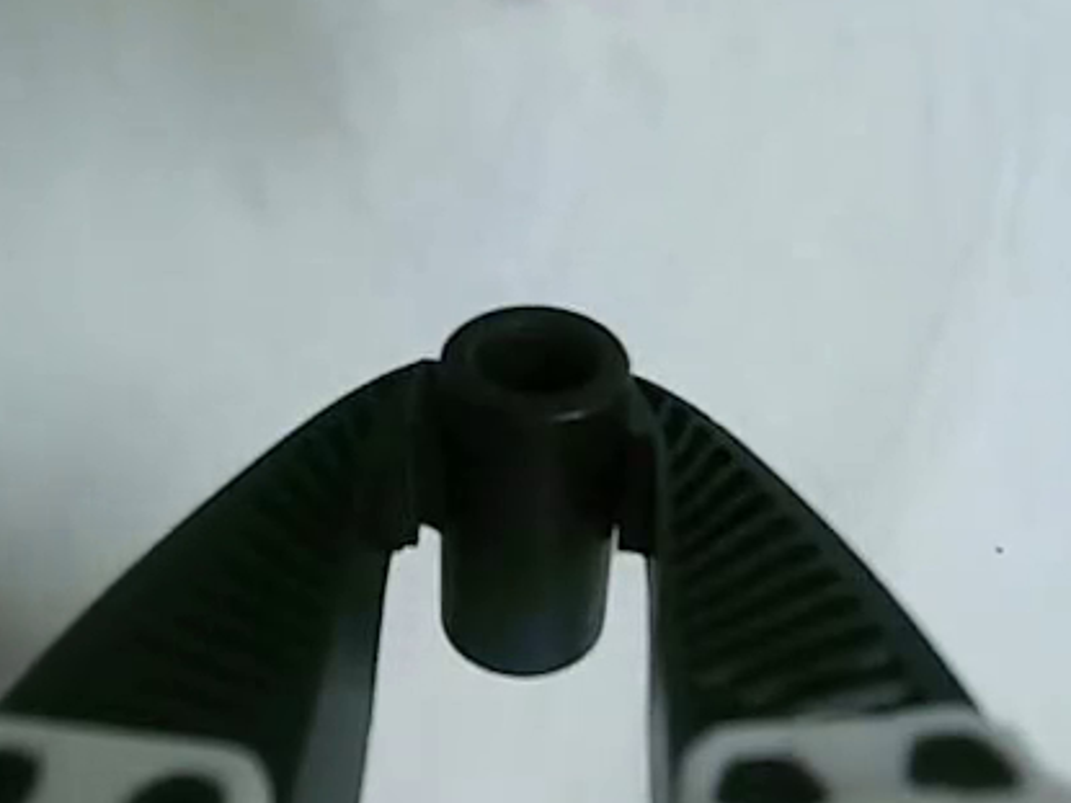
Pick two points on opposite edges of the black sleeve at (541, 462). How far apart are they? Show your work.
True span ≈ 4.3 cm
Edges: (541, 308), (541, 675)
Span in pixels = 675 - 308 = 367 px
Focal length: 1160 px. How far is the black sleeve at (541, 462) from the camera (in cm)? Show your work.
Depth = focal length × true span / span in pixels = 1160 × 4.3 / 367 = 13.6 cm
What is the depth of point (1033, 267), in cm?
22.1
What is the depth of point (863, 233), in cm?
21.7
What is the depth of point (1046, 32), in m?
0.217
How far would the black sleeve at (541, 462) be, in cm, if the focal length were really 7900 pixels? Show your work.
Depth = focal length × true span / span in pixels = 7900 × 4.3 / 367 = 92.6 cm
